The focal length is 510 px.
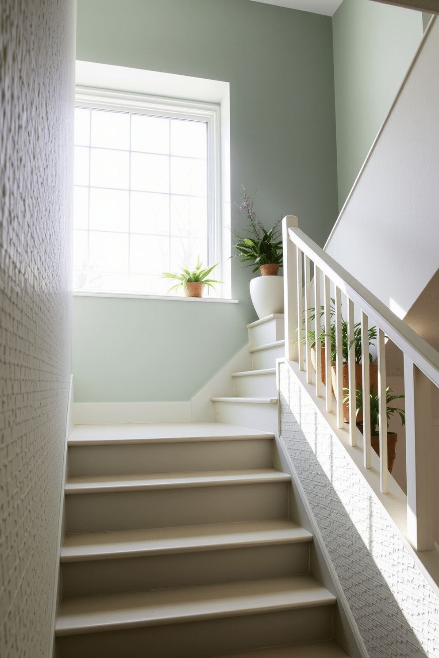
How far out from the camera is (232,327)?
3736 millimetres

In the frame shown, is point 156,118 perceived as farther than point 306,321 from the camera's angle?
Yes

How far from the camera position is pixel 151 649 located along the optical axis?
1.74m

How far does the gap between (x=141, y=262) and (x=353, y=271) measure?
1934mm

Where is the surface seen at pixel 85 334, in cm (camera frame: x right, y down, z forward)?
(-92, 4, 345)

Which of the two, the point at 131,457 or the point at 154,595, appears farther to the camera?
the point at 131,457

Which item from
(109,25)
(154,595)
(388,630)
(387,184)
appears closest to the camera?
(388,630)

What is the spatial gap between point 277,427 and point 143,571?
94cm

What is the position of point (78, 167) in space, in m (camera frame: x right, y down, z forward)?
(-1.09, -1.25, 3.92)

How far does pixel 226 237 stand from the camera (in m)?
3.92

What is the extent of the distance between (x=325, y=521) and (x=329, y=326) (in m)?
0.78

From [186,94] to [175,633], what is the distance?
3.78 m

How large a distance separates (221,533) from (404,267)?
135cm

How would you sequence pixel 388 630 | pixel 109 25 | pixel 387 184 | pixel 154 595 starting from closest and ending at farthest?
1. pixel 388 630
2. pixel 154 595
3. pixel 387 184
4. pixel 109 25

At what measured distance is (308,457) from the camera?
2.19 meters

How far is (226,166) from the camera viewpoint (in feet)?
13.2

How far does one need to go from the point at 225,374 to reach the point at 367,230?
1571 mm

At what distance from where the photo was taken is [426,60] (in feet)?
6.60

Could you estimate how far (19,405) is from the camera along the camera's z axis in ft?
1.10

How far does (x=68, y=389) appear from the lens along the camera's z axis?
258 cm

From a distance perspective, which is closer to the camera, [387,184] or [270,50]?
[387,184]

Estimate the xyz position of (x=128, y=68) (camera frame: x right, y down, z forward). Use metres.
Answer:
(-0.67, -1.93, 3.75)

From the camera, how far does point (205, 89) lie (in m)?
4.03
